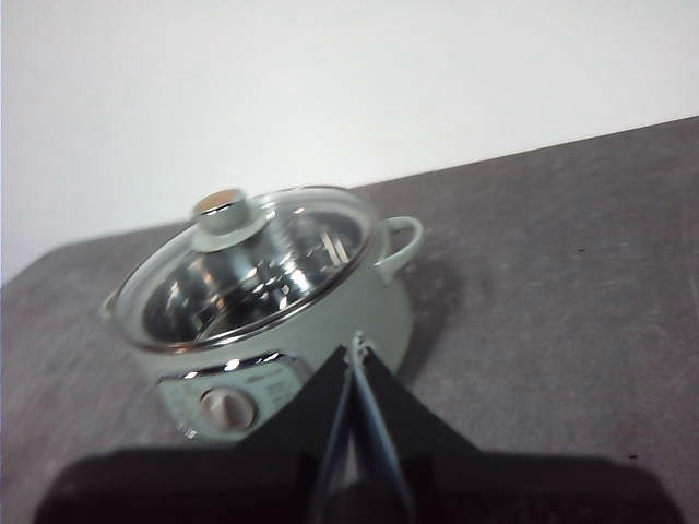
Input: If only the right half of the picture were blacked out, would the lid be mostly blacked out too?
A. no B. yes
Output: A
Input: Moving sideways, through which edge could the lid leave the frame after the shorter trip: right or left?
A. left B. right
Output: A
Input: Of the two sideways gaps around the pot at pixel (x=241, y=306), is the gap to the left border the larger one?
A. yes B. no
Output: B
